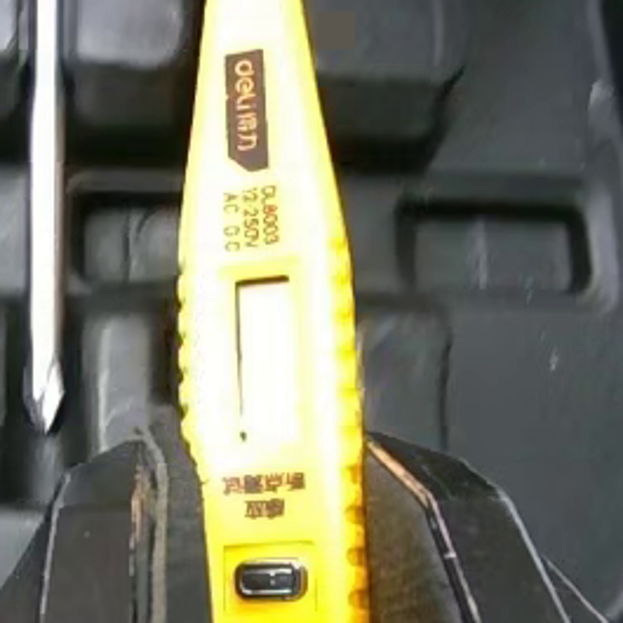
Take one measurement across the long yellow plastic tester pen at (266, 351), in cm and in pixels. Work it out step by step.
Real size ~ 1.8 cm
Edges: (181, 357), (353, 346)
Size in the image = sqrt((353 - 181)**2 + (357 - 346)**2) = 172 px
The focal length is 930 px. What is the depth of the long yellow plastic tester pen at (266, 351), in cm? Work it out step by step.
Distance = focal length * real size / size in the image = 930 * 1.8 / 172 = 9.7 cm
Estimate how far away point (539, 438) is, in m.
0.12
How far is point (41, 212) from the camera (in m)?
0.12
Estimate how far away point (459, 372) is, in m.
0.12
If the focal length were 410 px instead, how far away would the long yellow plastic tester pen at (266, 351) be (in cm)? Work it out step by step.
Distance = focal length * real size / size in the image = 410 * 1.8 / 172 = 4.3 cm
